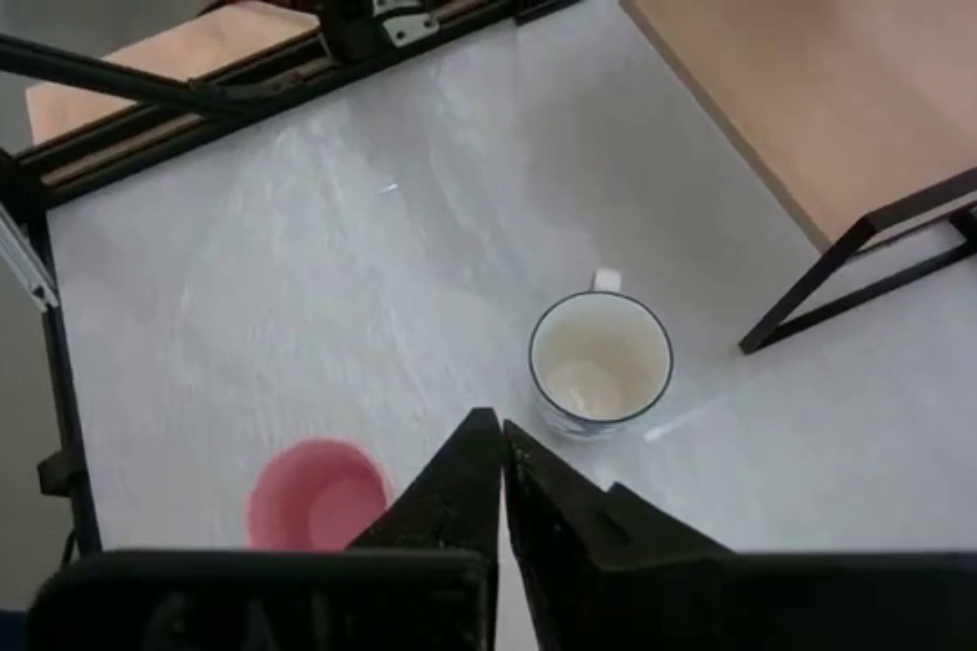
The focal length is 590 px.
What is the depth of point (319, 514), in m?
0.426
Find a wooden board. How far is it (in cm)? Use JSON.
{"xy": [851, 89], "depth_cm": 34.9}
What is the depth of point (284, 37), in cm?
63.0
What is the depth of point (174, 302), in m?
0.529
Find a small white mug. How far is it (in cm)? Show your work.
Location: (601, 344)
Endpoints: (539, 404), (654, 315)
Size in the image = √((654 - 539)² + (404 - 315)²) = 145 px
Actual size ≈ 8.9 cm
Depth = focal length · actual size / size in the image = 590 · 8.9 / 145 = 36.2 cm
